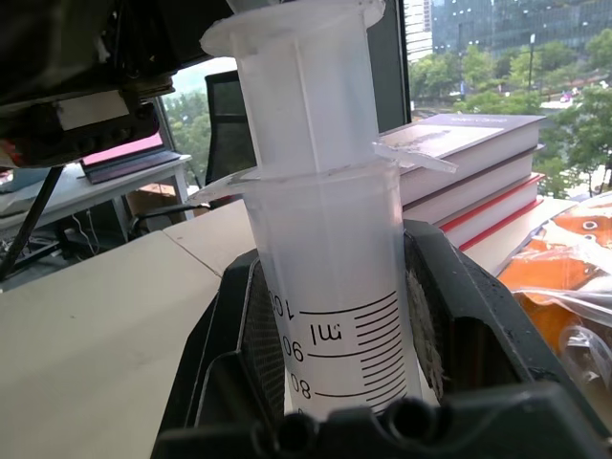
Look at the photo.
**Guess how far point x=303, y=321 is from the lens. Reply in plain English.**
From the lens, point x=303, y=321 is about 3.2 in away.

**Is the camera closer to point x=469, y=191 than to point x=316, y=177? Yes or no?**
No.

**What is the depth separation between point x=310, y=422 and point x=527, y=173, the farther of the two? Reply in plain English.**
The difference in camera distance, point x=527, y=173 minus point x=310, y=422, is 14.8 in.

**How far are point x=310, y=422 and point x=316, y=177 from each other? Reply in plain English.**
As the crow flies, point x=310, y=422 to point x=316, y=177 is 1.7 in.

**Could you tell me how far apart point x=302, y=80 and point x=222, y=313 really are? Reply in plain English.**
Measured point to point, point x=302, y=80 and point x=222, y=313 are 1.9 in apart.

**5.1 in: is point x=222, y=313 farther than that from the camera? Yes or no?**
No.

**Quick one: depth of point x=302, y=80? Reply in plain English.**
The depth of point x=302, y=80 is 2.8 in.

